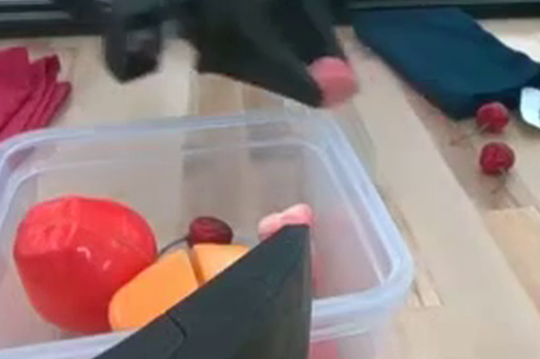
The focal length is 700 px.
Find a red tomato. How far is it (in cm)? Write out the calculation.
Pixel: (84, 239)
Edge pixels: (40, 313), (112, 203)
Apparent size = √((112 - 40)² + (313 - 203)²) = 131 px
Real size ≈ 5.4 cm
Distance = focal length × real size / apparent size = 700 × 5.4 / 131 = 28.9 cm
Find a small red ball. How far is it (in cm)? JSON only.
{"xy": [495, 155], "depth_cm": 46.1}
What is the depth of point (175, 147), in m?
0.364
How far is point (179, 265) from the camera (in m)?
0.303
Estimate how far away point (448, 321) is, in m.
0.337
